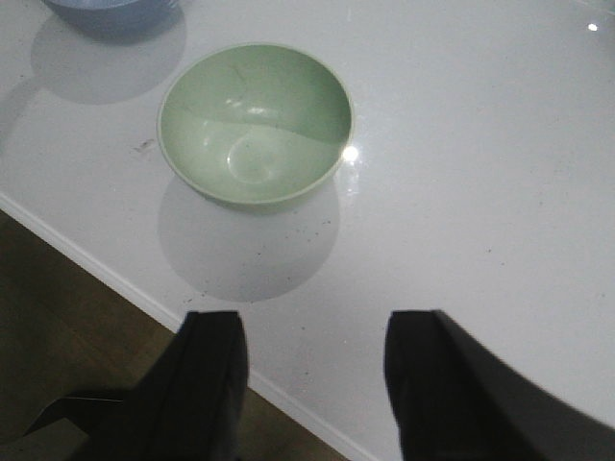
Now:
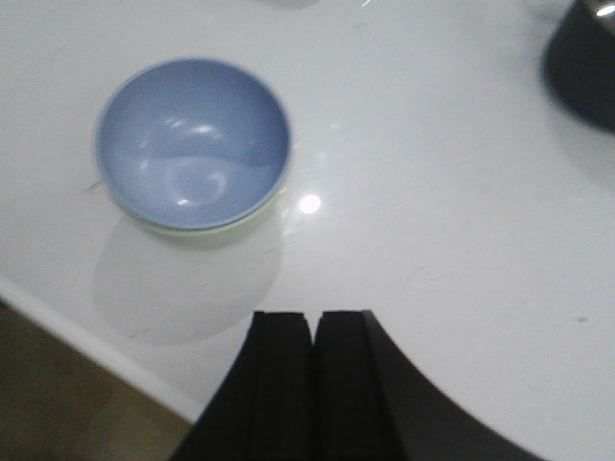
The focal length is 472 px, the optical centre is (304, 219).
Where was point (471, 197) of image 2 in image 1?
[545, 174]
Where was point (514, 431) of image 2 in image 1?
hidden
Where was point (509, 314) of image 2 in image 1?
[578, 306]
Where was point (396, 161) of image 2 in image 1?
[464, 131]
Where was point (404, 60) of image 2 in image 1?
[479, 13]
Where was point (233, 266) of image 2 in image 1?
[286, 237]
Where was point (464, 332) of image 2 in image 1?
[527, 322]
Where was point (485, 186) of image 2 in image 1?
[562, 163]
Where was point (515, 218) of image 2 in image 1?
[593, 200]
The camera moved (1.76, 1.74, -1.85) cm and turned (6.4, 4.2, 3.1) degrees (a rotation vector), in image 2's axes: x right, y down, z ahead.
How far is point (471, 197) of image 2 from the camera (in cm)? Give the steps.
Match in image 1: (545, 174)
Lens distortion: small
Corrected for the turn = (545, 174) rotated by (-6.4, -4.2, -3.1) degrees = (500, 216)
Parallax in x = 500 - 471 = 29 px
Pixels from centre = 500 - 304 = 196 px
Depth = (focal length × move right - pixels from centre × move ahead) / parallax = (472 × 1.76 - 196 × (-1.85)) / 29 = (830.72 - (-362.6)) / 29 = 1193.32 / 29 = 41.1 cm
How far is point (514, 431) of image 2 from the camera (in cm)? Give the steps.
Match in image 1: hidden, so can't triangulate
Depth ≈ 31.8 cm
